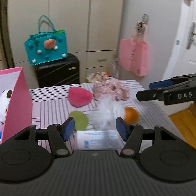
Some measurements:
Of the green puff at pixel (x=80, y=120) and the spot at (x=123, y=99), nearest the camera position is the green puff at pixel (x=80, y=120).
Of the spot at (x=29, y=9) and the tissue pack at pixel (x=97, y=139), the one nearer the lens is the tissue pack at pixel (x=97, y=139).
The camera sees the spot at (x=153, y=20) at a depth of 61 centimetres.
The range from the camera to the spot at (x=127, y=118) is 25 centimetres.
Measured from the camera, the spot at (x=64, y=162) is 5 centimetres away.
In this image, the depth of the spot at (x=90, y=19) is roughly 82 centimetres.
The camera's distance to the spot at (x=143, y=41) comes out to 74 centimetres.
